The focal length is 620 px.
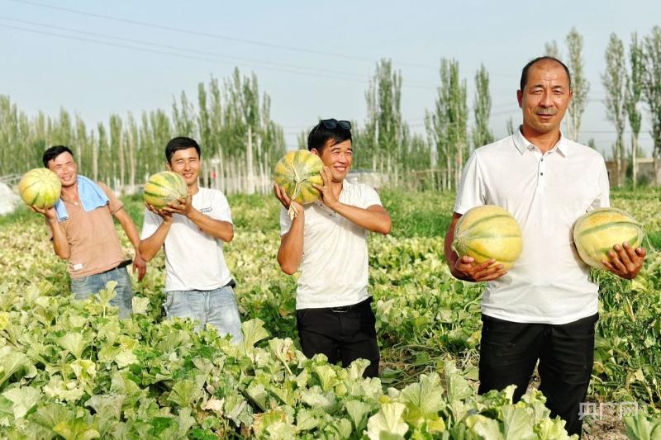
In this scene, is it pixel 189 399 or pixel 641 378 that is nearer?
pixel 189 399

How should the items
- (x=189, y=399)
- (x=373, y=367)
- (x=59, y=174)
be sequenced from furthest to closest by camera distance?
(x=59, y=174) > (x=373, y=367) > (x=189, y=399)

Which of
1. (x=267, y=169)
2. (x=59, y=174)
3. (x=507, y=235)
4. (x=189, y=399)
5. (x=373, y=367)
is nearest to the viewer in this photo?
(x=189, y=399)

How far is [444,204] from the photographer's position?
66.4ft

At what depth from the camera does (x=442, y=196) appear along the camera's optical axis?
24859 mm

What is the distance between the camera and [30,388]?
212cm

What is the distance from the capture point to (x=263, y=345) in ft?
16.1

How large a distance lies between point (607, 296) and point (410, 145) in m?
45.8

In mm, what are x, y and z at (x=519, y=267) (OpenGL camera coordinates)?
(826, -206, -2727)

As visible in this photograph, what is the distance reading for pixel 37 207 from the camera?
5070 mm

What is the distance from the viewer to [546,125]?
106 inches

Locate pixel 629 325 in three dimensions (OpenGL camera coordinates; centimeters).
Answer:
(189, -67, -394)

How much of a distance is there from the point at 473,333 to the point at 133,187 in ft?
138

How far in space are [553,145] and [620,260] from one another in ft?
1.90

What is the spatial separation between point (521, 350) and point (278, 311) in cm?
330

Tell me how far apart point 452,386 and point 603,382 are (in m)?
2.58

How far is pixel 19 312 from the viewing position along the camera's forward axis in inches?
146

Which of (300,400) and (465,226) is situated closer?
(300,400)

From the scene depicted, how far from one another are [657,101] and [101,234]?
36.3 metres

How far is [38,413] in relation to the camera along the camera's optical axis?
1812mm

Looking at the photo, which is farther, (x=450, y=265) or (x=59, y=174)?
(x=59, y=174)

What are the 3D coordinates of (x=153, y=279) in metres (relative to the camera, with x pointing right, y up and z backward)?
(-1.96, -0.66, -6.88)

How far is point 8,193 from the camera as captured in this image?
24859 millimetres
